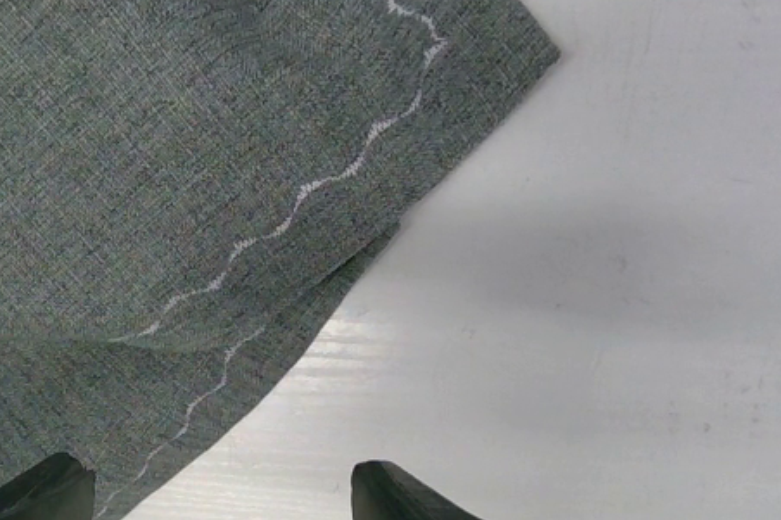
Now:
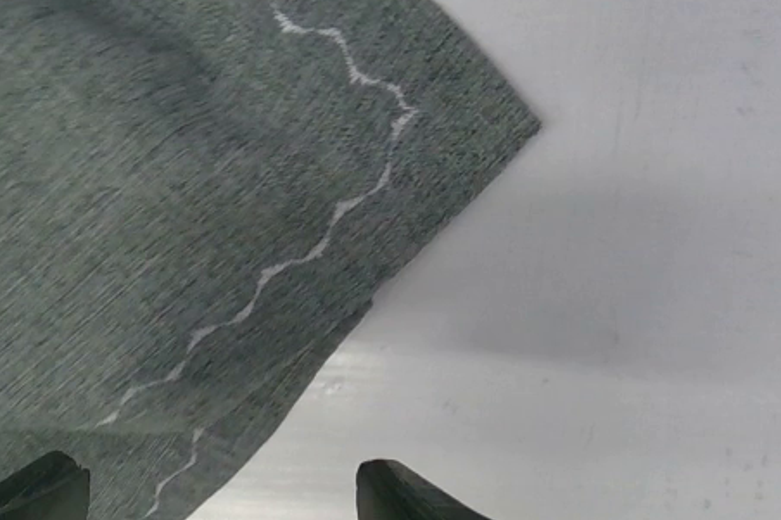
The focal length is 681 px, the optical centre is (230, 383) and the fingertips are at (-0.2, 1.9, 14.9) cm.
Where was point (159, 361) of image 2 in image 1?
[201, 272]
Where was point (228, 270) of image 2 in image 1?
[270, 185]
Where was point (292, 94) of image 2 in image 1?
[335, 21]
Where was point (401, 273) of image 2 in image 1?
[427, 198]
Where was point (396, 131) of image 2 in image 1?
[428, 60]
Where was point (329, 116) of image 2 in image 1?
[368, 41]
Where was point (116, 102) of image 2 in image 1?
[177, 20]
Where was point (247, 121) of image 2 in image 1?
[293, 46]
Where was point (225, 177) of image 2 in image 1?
[273, 92]
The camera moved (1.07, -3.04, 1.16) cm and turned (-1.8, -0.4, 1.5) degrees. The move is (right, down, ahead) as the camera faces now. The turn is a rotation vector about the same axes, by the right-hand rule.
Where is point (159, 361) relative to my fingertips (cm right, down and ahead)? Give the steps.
Same point in image 1: (201, 272)
Lens distortion: small
Corrected for the turn = (201, 272) rotated by (1.8, 0.4, -1.5) degrees = (202, 251)
Disparity in y = 251 - 361 = -110 px
Pixels from centre = 251 - 383 = -132 px
Depth = (focal length * move down - pixels from centre * move ahead) / disparity = (681 * (-3.04) - (-132) * 1.16) / (-110) = (-2070.24 - (-153.12)) / (-110) = -1917.12 / (-110) = 17.4 cm
Right of the camera = (x - centre x) * depth / focal length = (159 - 230) * 17.4 / 681 = -1.8 cm
Down from the camera = (y - centre y) * depth / focal length = (361 - 383) * 17.4 / 681 = -0.6 cm
Offset = (right, down, depth) - fingertips = (-1.8, -0.6, 17.4) - (-0.2, 1.9, 14.9) = (-1.6, -2.5, 2.5) cm
Between the fingers? no
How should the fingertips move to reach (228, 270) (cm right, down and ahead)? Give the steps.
Same point in image 1: (270, 185)
Lens distortion: small
Corrected for the turn = (270, 185) rotated by (1.8, 0.4, -1.5) degrees = (270, 160)
Disparity in y = 160 - 270 = -110 px
Pixels from centre = 160 - 383 = -223 px
Depth = (focal length * move down - pixels from centre * move ahead) / disparity = (681 * (-3.04) - (-223) * 1.16) / (-110) = (-2070.24 - (-258.68)) / (-110) = -1811.56 / (-110) = 16.5 cm
Right of the camera = (x - centre x) * depth / focal length = (228 - 230) * 16.5 / 681 = 0.0 cm
Down from the camera = (y - centre y) * depth / focal length = (270 - 383) * 16.5 / 681 = -2.7 cm
Offset = (right, down, depth) - fingertips = (0.0, -2.7, 16.5) - (-0.2, 1.9, 14.9) = (0.2, -4.6, 1.6) cm
Between the fingers? no
